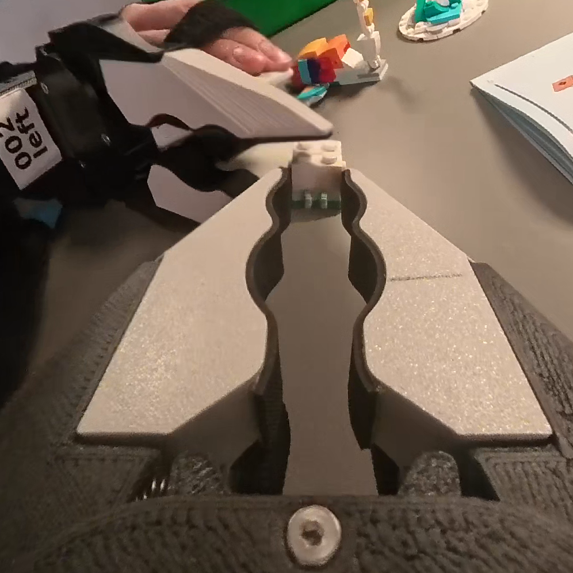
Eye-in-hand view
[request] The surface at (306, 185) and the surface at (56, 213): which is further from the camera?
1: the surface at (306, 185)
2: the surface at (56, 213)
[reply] 2
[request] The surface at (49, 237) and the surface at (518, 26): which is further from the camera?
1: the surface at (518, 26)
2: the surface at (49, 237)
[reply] 2
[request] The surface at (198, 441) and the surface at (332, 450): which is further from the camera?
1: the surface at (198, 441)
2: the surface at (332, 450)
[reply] 2
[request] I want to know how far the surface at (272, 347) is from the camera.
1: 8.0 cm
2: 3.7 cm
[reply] 1
